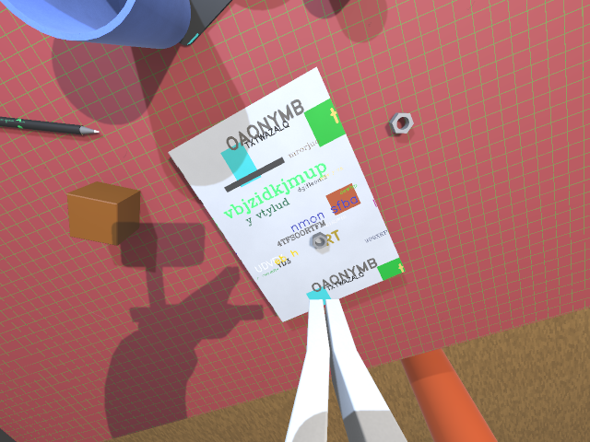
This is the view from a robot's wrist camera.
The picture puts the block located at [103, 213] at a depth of 239 mm.
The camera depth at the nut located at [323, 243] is 265 mm.
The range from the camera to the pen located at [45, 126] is 244 mm.
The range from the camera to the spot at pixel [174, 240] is 293 mm.
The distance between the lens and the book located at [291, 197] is 252 mm.
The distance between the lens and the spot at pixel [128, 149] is 259 mm.
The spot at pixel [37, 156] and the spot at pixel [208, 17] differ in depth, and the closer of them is the spot at pixel [208, 17].
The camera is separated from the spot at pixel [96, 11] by 190 mm.
